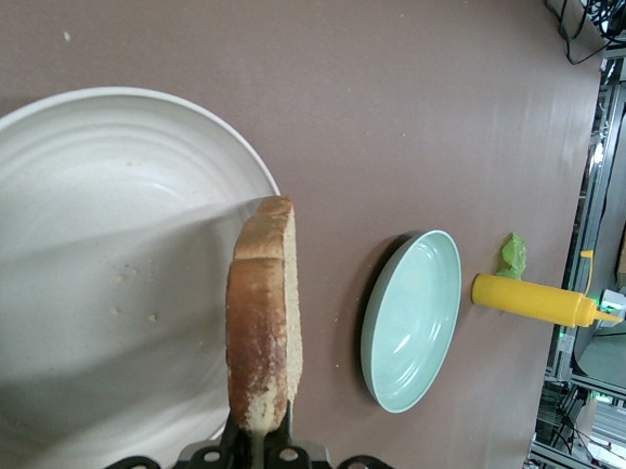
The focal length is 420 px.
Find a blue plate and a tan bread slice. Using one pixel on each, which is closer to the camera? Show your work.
Blue plate: pixel (411, 314), depth ≈ 48.7 cm
Tan bread slice: pixel (264, 333), depth ≈ 12.5 cm
Compare the depths: 12.5 < 48.7
Closer to the camera: tan bread slice
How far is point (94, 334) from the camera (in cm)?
20.6
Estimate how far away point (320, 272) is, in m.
0.354
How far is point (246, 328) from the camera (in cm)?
12.6
